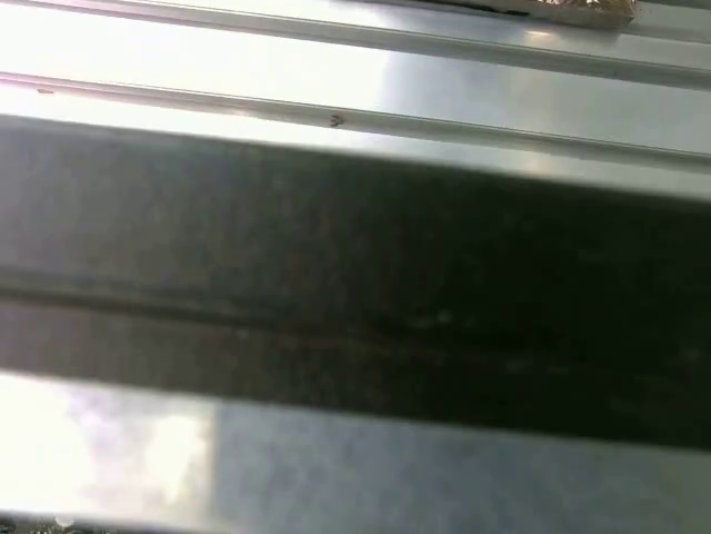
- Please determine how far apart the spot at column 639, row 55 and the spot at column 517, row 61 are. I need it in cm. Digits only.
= 5.7
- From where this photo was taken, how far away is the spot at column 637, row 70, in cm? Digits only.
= 20.2
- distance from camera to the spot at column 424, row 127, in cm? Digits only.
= 20.1
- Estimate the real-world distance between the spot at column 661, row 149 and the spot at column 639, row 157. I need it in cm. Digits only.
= 1.0
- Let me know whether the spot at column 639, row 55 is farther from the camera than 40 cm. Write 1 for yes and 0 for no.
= 0
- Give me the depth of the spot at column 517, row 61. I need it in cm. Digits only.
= 20.2
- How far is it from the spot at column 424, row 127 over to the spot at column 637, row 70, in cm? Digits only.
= 10.2
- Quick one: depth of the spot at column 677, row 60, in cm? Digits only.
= 20.2
